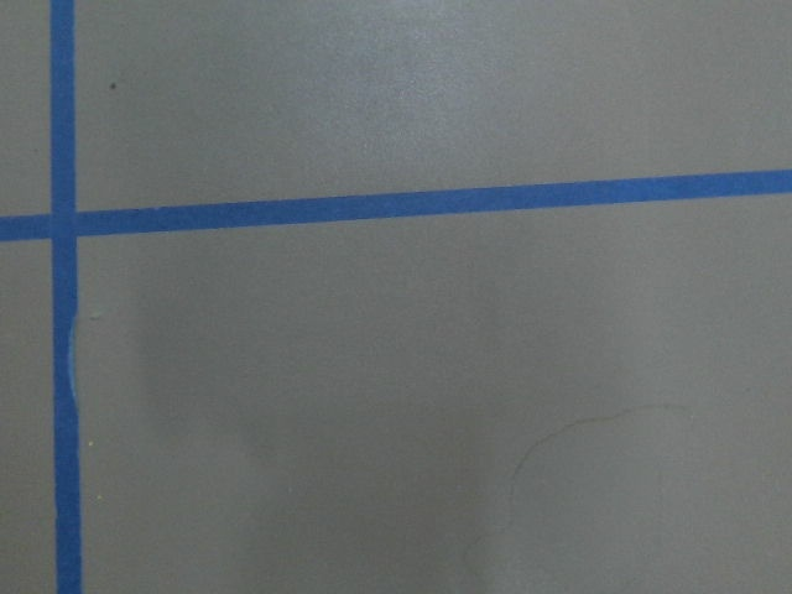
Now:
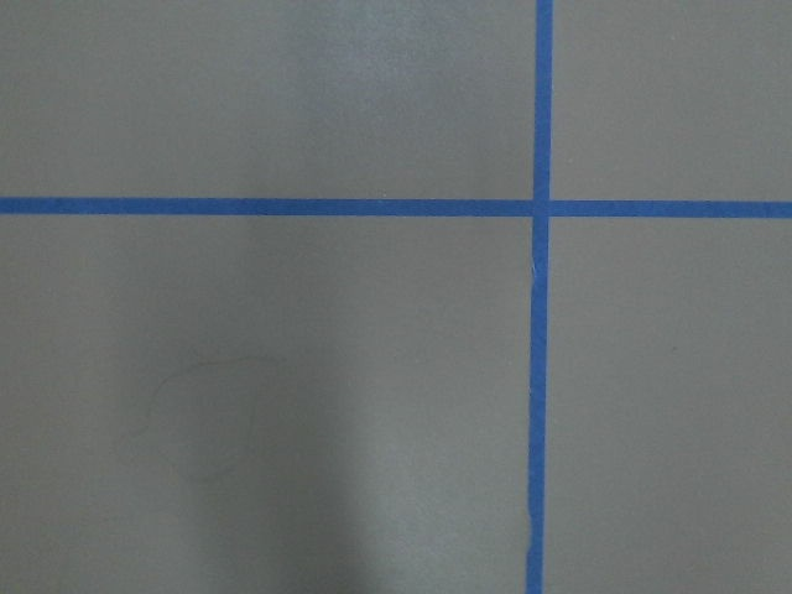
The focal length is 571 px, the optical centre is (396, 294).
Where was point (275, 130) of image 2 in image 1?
[639, 87]
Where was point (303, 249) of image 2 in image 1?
[695, 246]
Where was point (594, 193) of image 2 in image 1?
out of view
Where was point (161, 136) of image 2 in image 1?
[485, 105]
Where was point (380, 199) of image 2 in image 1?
[790, 171]
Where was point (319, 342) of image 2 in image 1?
[732, 375]
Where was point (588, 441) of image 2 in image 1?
out of view
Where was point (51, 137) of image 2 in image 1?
[333, 117]
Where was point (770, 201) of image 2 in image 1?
out of view
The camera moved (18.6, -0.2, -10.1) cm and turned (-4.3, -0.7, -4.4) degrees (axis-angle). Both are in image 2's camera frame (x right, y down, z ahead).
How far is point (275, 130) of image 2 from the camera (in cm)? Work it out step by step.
Match in image 1: (639, 87)
Lens distortion: small
Corrected for the turn = (639, 87) rotated by (4.3, 0.7, 4.4) degrees = (672, 56)
Parallax in x = 672 - 275 = 397 px
Pixels from centre = 672 - 396 = 276 px
Depth = (focal length * move right - pixels from centre * move ahead) / parallax = (571 * 18.6 - 276 * (-10.1)) / 397 = (10620.6 - (-2787.6)) / 397 = 13408.2 / 397 = 33.8 cm
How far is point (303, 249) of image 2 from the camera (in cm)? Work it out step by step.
Match in image 1: (695, 246)
Lens distortion: small
Corrected for the turn = (695, 246) rotated by (4.3, 0.7, 4.4) degrees = (711, 226)
Parallax in x = 711 - 303 = 408 px
Pixels from centre = 711 - 396 = 315 px
Depth = (focal length * move right - pixels from centre * move ahead) / parallax = (571 * 18.6 - 315 * (-10.1)) / 408 = (10620.6 - (-3181.5)) / 408 = 13802.1 / 408 = 33.8 cm
